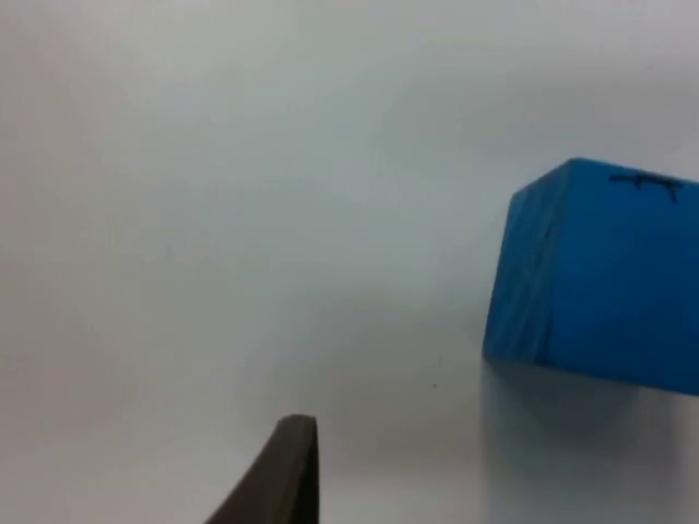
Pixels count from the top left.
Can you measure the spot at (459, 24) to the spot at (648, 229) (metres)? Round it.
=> 0.10 metres.
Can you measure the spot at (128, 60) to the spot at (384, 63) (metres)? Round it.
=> 0.08 metres.
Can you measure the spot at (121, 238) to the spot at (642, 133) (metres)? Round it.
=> 0.16 metres.
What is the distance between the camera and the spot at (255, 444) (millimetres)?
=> 197 millimetres.
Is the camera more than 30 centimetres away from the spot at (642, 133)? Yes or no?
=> No.
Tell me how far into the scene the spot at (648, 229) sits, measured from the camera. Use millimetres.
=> 149 millimetres.
